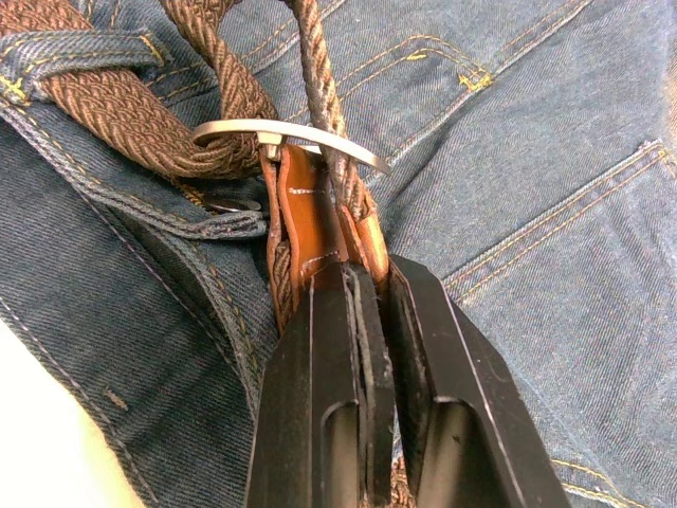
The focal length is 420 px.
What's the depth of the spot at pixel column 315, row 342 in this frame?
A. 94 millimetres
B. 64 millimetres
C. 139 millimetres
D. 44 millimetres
B. 64 millimetres
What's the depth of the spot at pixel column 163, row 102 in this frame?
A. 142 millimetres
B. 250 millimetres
A. 142 millimetres
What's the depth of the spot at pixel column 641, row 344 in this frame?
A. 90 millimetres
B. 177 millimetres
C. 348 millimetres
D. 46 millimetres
B. 177 millimetres
